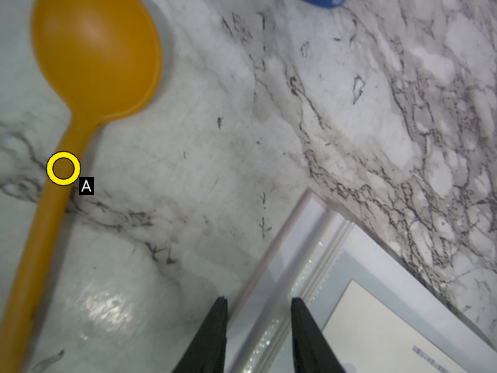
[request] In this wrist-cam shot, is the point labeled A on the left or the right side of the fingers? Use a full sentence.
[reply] With respect to the fingers, the point labeled A is located on the left.
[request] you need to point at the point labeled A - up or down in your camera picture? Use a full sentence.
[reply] Pointing the TCP at the point labeled A means moving it in the image up.
